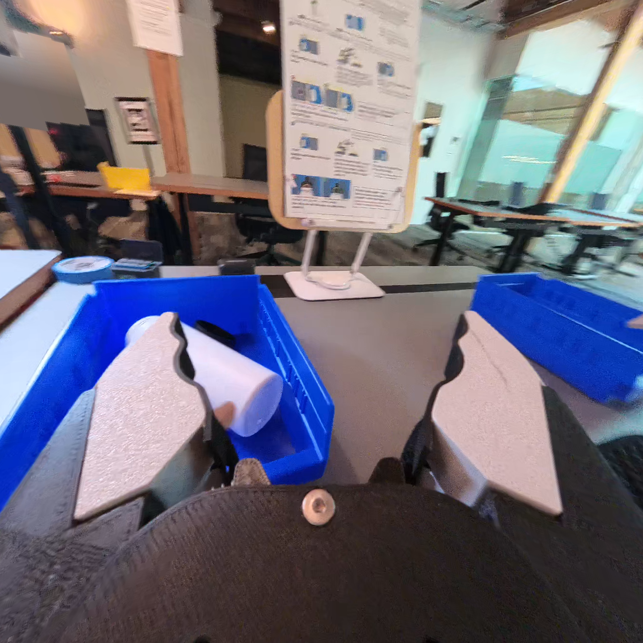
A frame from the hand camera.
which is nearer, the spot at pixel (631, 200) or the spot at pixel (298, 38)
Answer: spot at pixel (298, 38)
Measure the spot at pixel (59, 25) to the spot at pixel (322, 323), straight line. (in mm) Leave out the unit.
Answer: 6614
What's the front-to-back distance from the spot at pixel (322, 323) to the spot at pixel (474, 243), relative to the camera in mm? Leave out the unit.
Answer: 4165
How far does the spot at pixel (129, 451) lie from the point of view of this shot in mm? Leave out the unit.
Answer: 62
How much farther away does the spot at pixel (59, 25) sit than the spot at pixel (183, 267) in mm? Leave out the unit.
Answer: 3220
